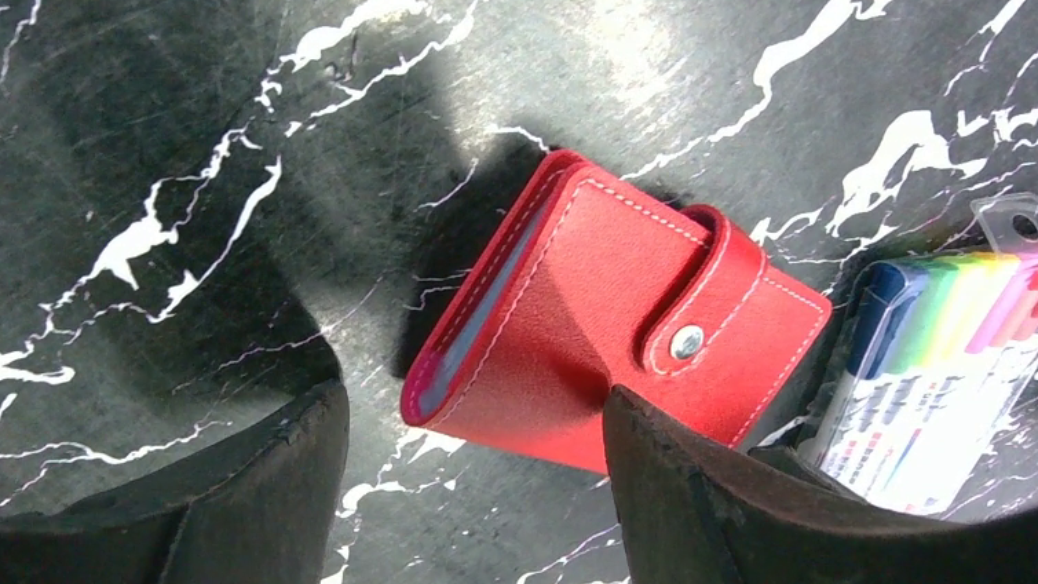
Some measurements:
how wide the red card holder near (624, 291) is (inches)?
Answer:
2.9 in
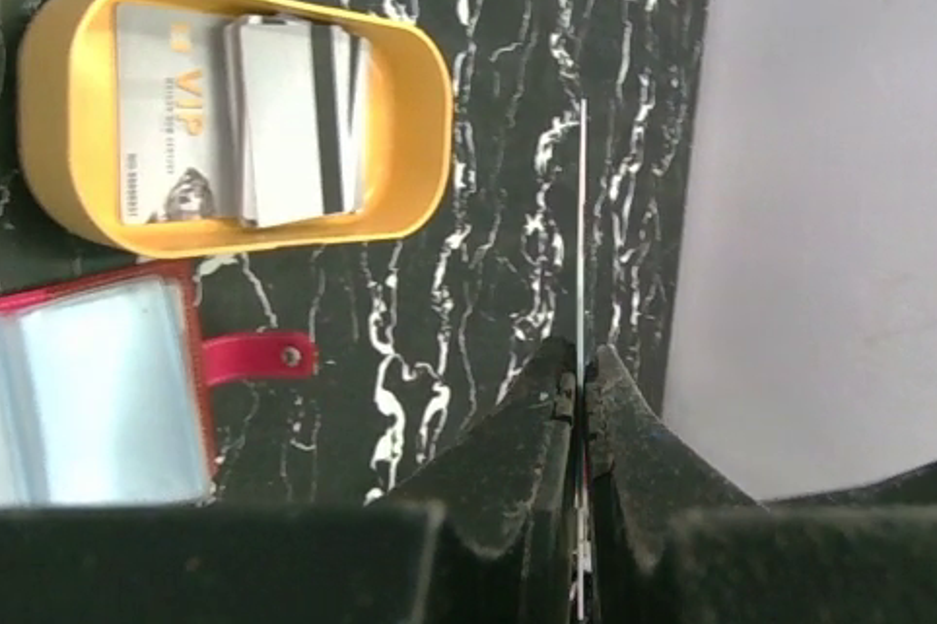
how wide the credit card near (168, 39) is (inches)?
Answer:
1.8 in
